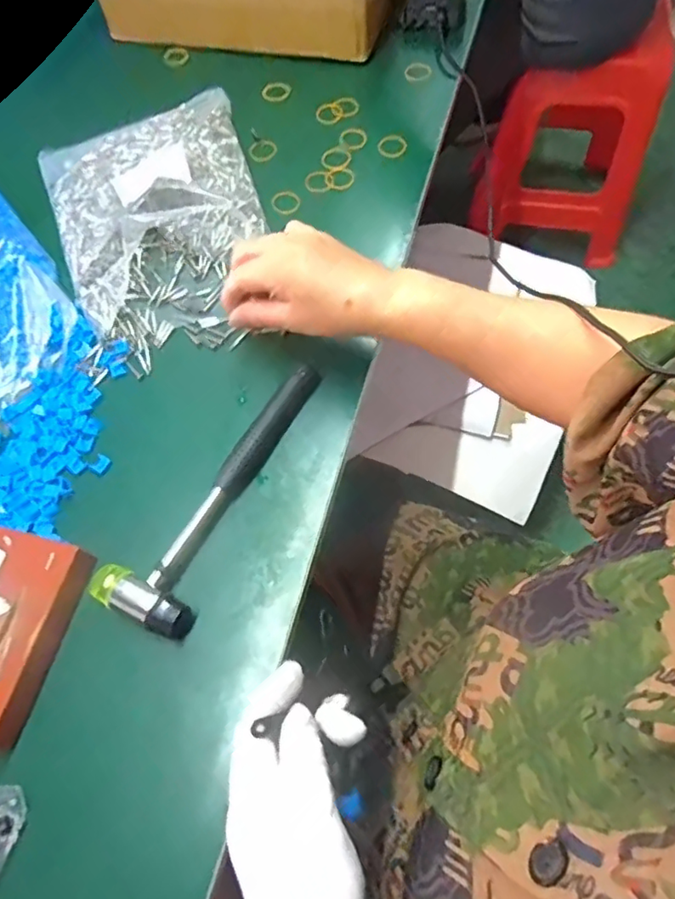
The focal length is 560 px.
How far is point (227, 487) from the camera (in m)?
0.436
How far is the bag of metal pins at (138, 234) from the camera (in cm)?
56.4
